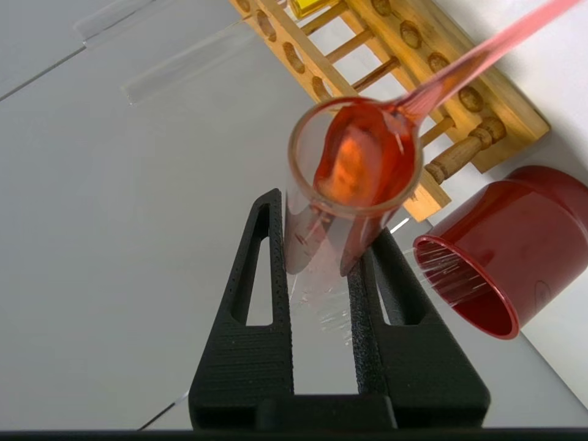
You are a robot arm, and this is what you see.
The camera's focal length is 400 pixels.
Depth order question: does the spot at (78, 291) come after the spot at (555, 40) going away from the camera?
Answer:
yep
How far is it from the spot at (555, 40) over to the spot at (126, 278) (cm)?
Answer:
40.8 centimeters
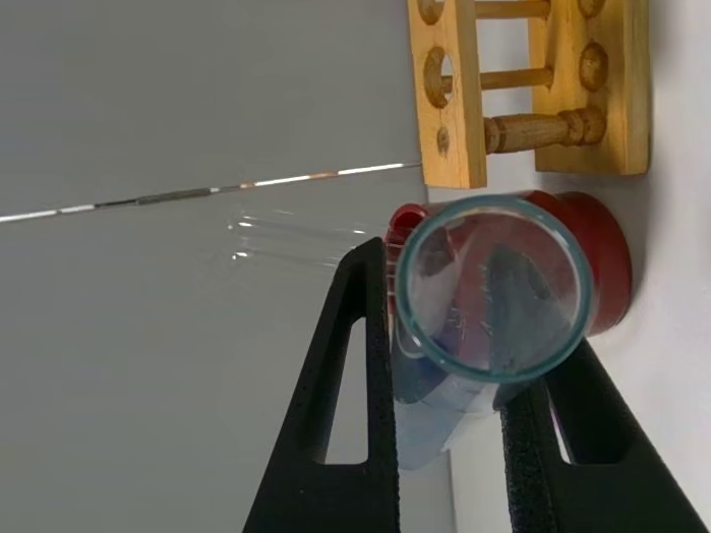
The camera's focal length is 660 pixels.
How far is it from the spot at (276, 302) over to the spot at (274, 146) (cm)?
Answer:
10.6 centimeters
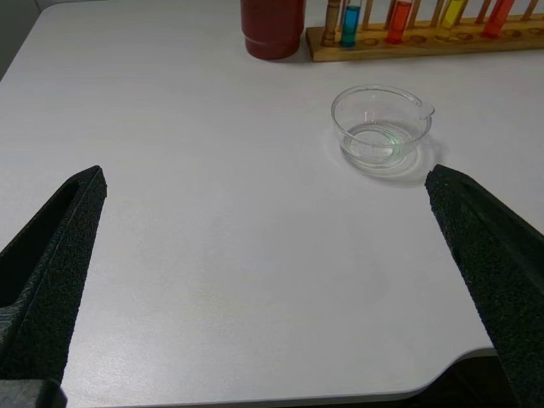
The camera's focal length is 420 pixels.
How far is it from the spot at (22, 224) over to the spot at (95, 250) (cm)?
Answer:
8.0 centimeters
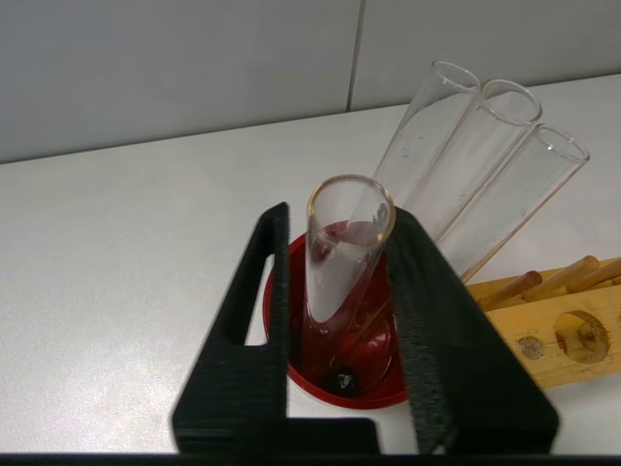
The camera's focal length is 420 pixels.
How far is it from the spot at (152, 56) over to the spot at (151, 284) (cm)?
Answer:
14.8 centimeters
